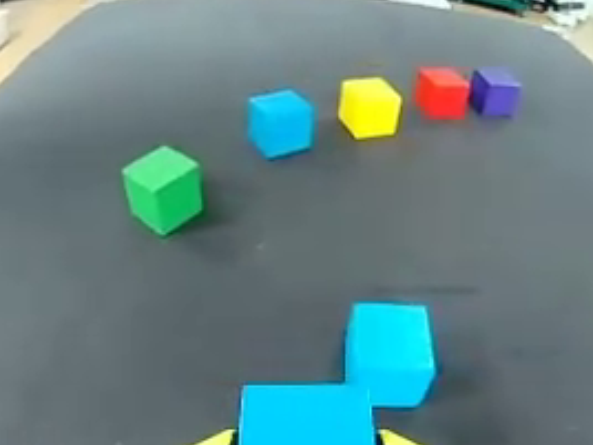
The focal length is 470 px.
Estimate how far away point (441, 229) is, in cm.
25.4
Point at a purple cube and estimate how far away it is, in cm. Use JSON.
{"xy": [494, 85], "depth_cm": 33.1}
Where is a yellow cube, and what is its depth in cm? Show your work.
Location: (370, 107)
Opposite edges: (339, 108), (399, 108)
Span in pixels = 399 - 339 = 60 px
Actual span ~ 4.1 cm
Distance = focal length * actual span / span in pixels = 470 * 4.1 / 60 = 32.1 cm
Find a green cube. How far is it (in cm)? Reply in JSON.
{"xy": [164, 178], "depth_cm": 22.0}
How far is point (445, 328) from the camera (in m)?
0.209
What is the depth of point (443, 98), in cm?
32.7
